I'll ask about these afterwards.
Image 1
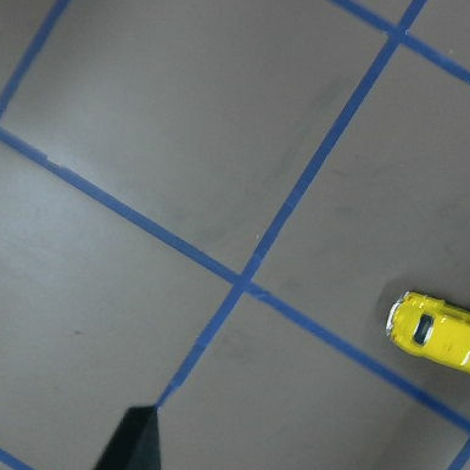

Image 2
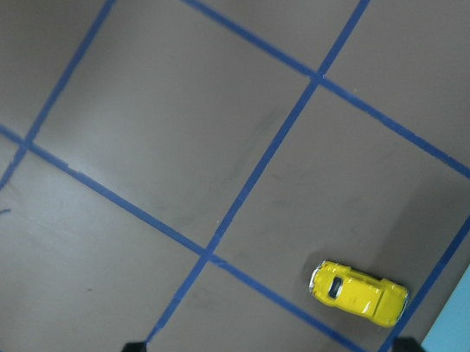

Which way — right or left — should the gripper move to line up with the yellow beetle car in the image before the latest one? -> right
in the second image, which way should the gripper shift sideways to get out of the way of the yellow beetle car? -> left
